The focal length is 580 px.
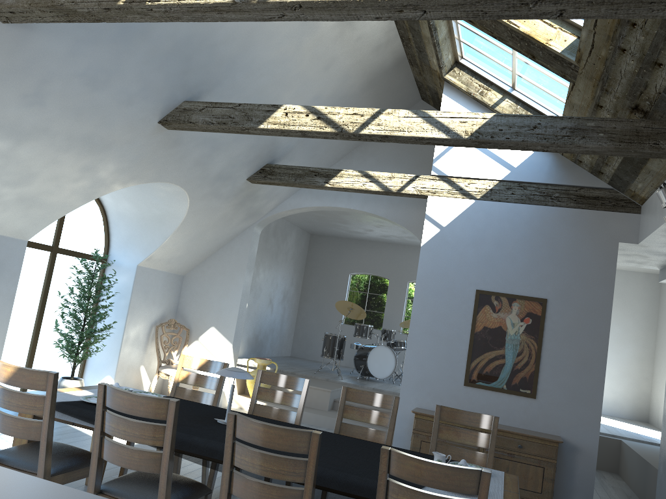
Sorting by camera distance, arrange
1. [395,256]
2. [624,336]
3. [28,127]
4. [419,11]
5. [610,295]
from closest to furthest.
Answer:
[419,11] → [28,127] → [610,295] → [624,336] → [395,256]

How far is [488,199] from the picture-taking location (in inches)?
254

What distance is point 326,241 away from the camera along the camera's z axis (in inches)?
543

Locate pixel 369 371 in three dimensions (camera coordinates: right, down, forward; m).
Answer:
(0.66, 2.24, 10.54)

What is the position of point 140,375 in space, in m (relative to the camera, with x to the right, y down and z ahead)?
(-2.71, 1.78, 8.10)

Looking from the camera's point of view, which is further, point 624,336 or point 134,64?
point 624,336

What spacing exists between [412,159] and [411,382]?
10.7 feet

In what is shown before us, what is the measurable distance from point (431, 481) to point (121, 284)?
20.7 feet

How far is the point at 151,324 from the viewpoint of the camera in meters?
8.22

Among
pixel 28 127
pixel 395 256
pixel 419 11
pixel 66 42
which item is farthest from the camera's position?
pixel 395 256

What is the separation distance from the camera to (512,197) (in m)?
6.39

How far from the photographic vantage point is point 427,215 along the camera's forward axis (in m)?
6.62

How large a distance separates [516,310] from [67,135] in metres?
4.73

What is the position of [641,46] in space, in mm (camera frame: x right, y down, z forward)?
(1946, -1282, 3637)

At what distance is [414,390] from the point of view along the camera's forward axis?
6.35 meters

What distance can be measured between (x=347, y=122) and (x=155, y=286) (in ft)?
14.7

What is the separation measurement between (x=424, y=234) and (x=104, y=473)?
4003mm

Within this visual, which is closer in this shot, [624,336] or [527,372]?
[527,372]

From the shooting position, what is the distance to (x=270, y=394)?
476cm

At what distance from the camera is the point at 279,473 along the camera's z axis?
8.57 ft

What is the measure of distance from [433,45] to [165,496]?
5044mm

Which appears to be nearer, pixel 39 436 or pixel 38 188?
pixel 39 436

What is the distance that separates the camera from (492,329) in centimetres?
621
